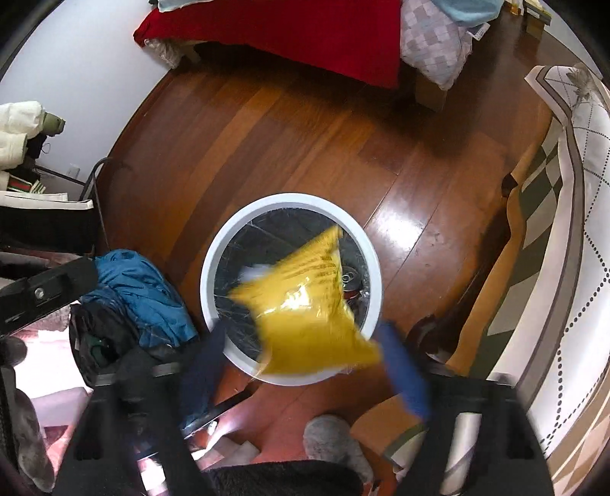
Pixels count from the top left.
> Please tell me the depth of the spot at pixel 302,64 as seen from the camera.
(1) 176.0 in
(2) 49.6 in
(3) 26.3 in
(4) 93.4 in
3
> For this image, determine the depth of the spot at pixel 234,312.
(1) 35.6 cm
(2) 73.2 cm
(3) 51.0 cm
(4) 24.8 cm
1
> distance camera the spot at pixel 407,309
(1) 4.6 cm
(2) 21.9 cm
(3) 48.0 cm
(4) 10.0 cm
3
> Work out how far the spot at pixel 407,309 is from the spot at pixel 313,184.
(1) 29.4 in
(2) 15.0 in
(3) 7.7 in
2
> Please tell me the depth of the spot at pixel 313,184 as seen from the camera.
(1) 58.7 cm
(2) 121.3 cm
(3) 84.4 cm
1
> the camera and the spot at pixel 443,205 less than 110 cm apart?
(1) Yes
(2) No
1
